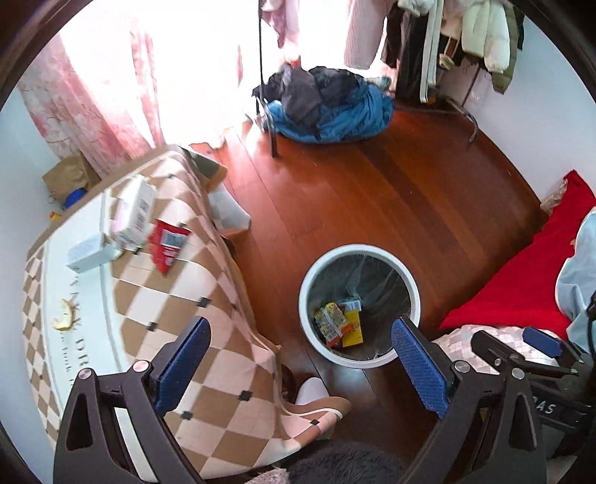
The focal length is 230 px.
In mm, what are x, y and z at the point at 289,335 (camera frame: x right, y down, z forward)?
(-29, 253, 660)

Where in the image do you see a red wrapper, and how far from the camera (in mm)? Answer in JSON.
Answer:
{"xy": [168, 244], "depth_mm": 255}

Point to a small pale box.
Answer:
(89,253)

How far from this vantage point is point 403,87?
2.520ft

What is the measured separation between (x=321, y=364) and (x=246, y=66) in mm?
1234

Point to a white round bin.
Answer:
[309, 272]

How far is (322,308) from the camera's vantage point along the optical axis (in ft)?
1.991

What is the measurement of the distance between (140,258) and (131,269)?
0.074 feet

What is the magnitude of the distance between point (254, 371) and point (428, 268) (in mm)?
737

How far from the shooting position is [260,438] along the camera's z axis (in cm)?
19.0

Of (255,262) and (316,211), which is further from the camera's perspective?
(316,211)

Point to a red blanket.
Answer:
(529, 276)

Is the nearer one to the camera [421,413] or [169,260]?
[169,260]

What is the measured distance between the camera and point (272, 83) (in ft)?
2.885

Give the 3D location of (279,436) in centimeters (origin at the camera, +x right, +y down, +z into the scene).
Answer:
(-2.3, 21.3, 20.0)

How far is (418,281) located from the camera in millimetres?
728

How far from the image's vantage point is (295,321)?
0.677 metres

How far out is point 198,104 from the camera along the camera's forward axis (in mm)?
781

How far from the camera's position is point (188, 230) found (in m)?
0.297

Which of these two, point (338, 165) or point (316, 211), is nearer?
point (316, 211)

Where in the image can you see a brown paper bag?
(69, 173)

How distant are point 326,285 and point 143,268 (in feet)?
1.355

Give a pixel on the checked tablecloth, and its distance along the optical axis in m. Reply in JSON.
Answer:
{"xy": [164, 298], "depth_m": 0.255}
